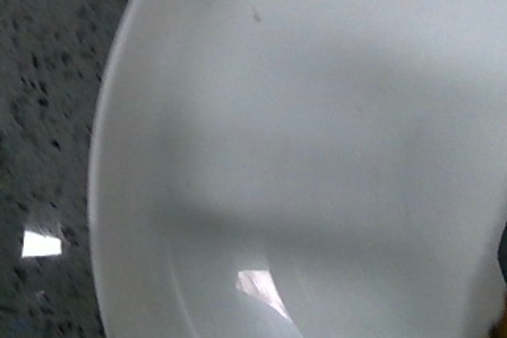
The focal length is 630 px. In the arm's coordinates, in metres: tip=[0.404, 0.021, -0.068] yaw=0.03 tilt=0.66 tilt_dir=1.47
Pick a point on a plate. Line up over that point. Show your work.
Plate: pixel (348, 100)
Spot straight below the gripper: (203, 229)
Error right in the picture ≈ 0.030 m
Error up in the picture ≈ 0.028 m
Picture right, in the arm's axes = (cos(yaw), sin(yaw)) = (cos(0.03), sin(0.03)) = (1.000, 0.030)
Picture up, in the arm's axes = (-sin(yaw), cos(yaw)) = (-0.030, 1.000)
Move = error right × picture right + error up × picture up = 0.030 × (1.000, 0.030) + 0.028 × (-0.030, 1.000) = (0.029, 0.029) m
New position = tip + move = (0.404, 0.021) + (0.029, 0.029) = (0.433, 0.050) m
Distance to move = √(0.029² + 0.029²) = 0.041 m
Lined up to begin with (within 0.02 m)? 0.041 ≥ 0.02, so no
